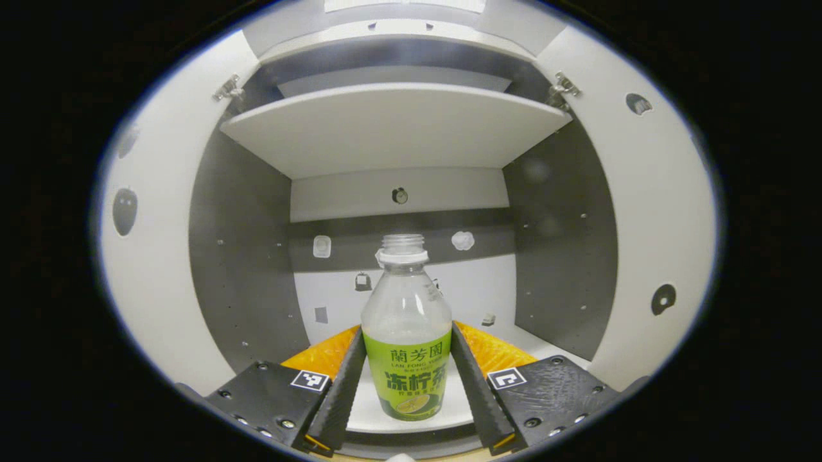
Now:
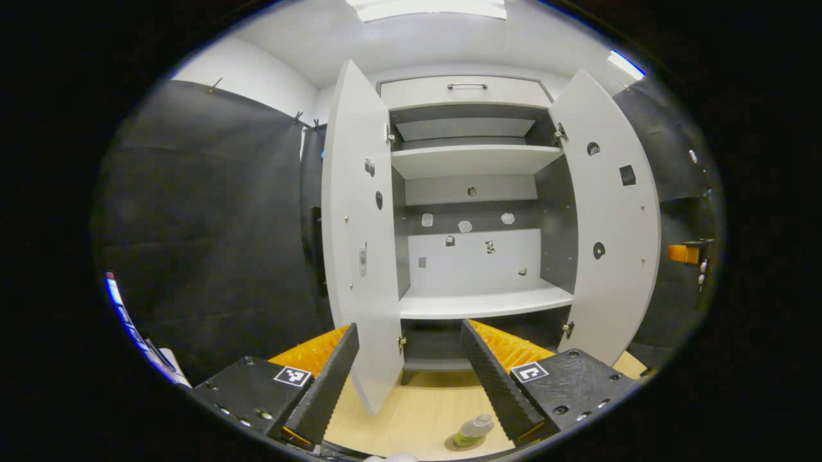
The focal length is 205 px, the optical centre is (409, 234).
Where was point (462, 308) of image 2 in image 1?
hidden
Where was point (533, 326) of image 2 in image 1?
hidden
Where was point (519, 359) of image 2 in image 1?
on the gripper
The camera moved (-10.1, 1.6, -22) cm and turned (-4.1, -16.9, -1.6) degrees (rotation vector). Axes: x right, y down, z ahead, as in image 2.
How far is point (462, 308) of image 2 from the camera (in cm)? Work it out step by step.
Same point in image 1: hidden, so can't triangulate
Depth by eye ≈ 45.3 cm
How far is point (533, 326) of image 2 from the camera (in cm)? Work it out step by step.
Same point in image 1: hidden, so can't triangulate
Depth by eye ≈ 56.2 cm
